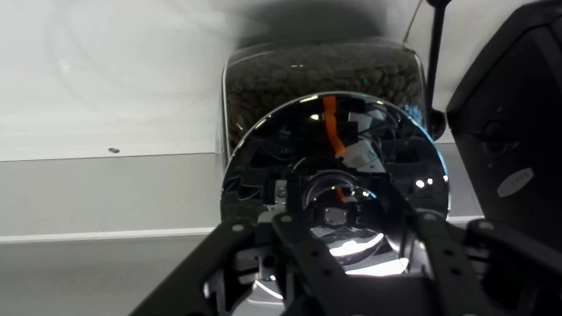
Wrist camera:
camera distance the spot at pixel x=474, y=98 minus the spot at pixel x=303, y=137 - 4.8 in
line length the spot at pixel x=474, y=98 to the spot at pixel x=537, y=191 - 4.1 in
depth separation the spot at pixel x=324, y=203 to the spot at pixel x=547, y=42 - 2.5 in
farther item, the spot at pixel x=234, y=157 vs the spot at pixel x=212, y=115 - the spot at pixel x=212, y=115
